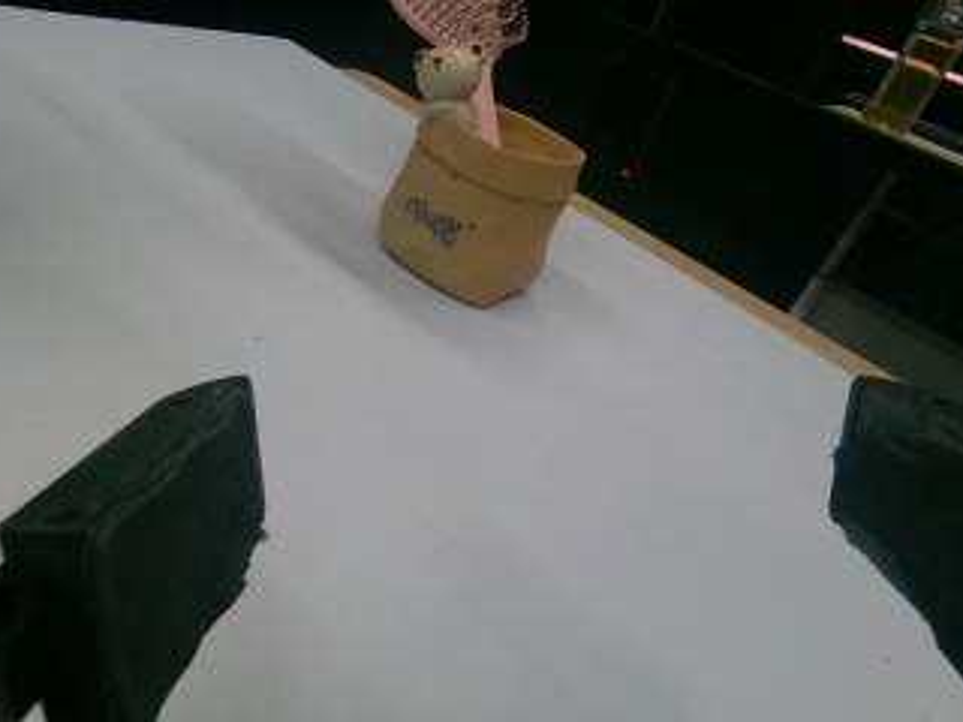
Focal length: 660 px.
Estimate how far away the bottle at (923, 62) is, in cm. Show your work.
Actual size ≈ 7.6 cm
Edges: (903, 50), (944, 75)
Size in pixels = √((944 - 903)² + (75 - 50)²) = 48 px
Distance from the camera = focal length · actual size / size in pixels = 660 · 7.6 / 48 = 104.5 cm
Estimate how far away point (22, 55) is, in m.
0.391
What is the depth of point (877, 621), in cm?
22.5
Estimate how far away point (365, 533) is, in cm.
18.8
